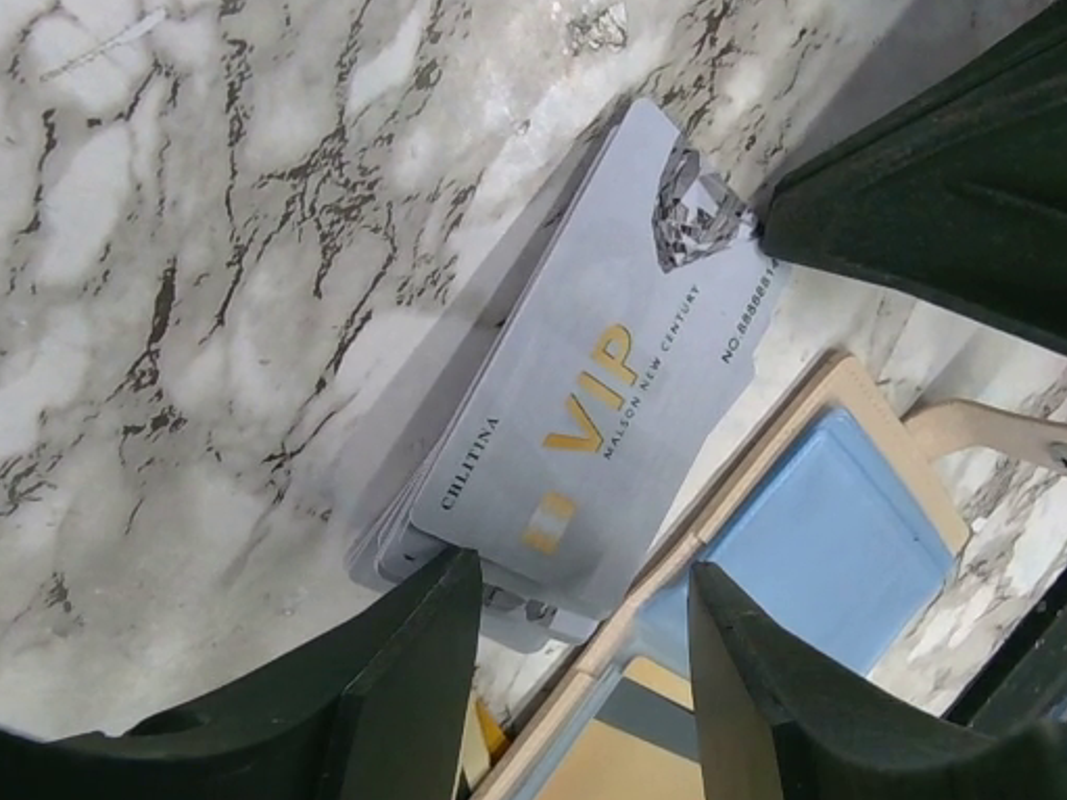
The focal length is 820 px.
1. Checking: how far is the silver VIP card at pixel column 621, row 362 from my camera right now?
The depth is 0.162 metres.
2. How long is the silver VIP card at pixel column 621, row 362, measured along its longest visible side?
around 0.090 metres
